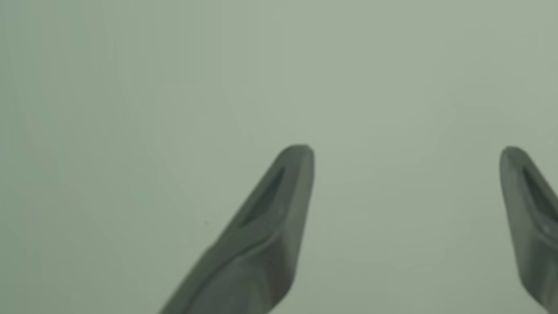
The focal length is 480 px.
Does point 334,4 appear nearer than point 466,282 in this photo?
Yes

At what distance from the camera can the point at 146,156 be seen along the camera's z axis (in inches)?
19.23

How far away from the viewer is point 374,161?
0.522 metres

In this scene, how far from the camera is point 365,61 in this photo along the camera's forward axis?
1.582ft

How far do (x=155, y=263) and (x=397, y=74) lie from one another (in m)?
0.315

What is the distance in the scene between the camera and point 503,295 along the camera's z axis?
616 millimetres

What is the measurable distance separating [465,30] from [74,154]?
0.400m

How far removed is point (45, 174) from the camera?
1.585ft

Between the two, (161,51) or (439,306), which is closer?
(161,51)

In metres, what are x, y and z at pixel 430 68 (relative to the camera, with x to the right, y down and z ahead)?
(0.163, -0.096, 0.493)

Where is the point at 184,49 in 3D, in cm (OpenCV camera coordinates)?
(-8.2, -9.7, 45.9)

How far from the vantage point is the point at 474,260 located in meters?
0.589

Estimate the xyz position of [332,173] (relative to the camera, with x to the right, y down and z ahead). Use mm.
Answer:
(59, 18, 519)

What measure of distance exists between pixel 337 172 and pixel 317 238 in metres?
0.080

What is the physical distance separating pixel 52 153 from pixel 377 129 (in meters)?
0.305

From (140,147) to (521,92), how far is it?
0.414 meters

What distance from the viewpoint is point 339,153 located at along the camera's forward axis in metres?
0.513

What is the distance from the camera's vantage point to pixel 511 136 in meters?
0.532

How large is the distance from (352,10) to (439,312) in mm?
407

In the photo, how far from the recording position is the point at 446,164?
1.755ft
